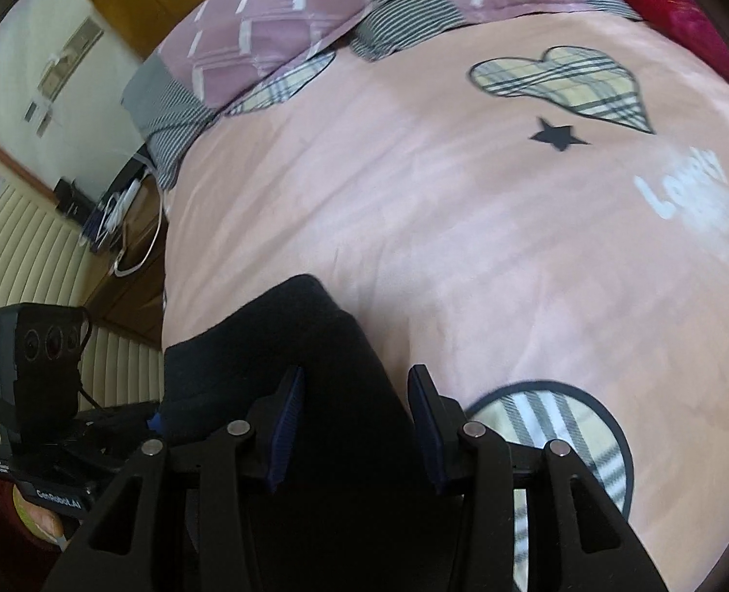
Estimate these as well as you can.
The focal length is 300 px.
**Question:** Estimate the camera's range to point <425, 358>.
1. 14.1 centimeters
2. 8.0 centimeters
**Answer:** 1

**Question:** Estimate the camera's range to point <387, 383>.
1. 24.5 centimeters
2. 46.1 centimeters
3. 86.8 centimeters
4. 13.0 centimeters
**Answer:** 4

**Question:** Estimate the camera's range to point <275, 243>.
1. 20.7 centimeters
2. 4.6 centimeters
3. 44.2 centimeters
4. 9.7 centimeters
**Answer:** 1

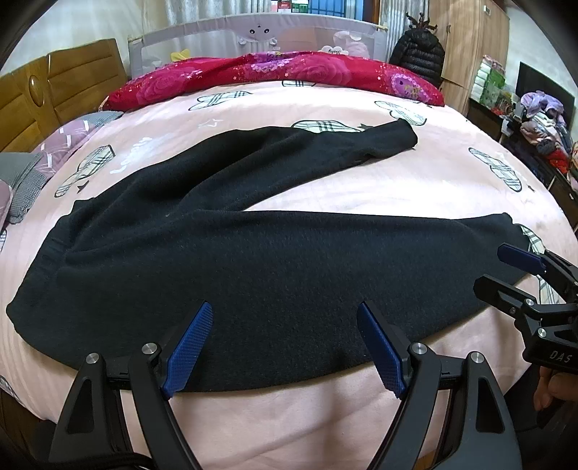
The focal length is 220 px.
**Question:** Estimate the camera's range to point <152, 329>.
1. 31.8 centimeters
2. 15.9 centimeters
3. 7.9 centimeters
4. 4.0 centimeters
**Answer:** 2

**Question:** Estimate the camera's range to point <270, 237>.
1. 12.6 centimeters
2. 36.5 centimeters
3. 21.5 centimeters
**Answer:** 3

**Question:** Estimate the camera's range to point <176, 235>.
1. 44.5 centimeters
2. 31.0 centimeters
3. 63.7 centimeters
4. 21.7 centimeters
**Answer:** 4

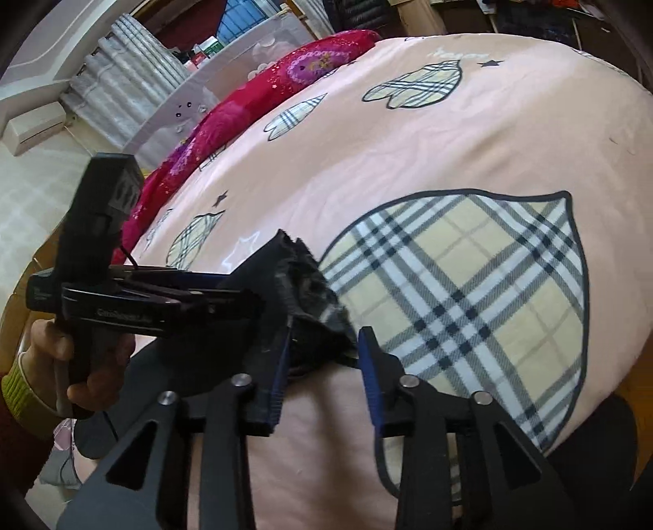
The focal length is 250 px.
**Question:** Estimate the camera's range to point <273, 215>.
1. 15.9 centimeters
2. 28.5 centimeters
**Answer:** 2

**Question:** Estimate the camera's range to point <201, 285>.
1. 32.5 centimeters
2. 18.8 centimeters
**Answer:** 2

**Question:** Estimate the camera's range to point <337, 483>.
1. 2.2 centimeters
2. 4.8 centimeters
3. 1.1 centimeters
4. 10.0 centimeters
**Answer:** 4

